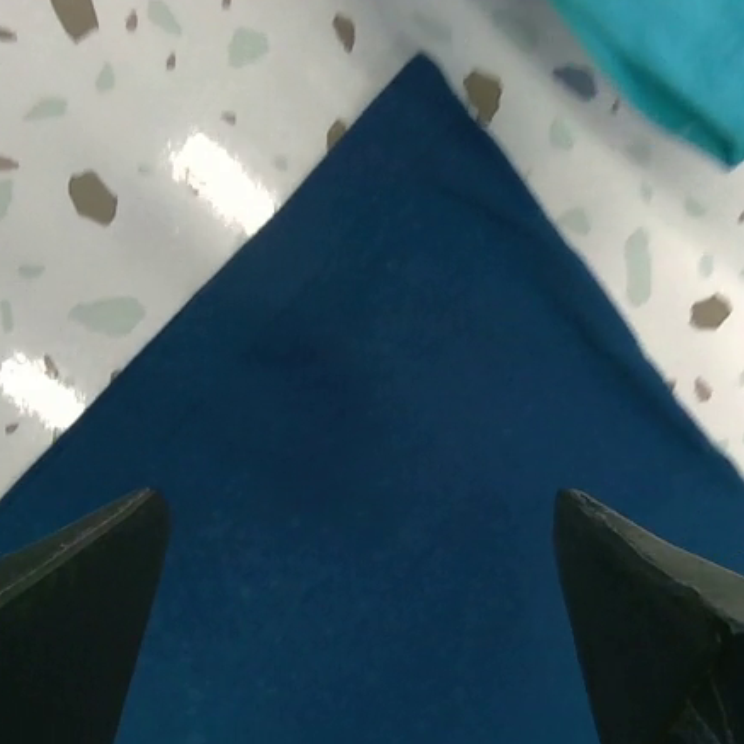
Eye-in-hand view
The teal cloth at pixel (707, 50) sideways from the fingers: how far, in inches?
3.0 in to the right

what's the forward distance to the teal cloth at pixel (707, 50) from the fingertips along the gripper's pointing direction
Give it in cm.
7.1 cm

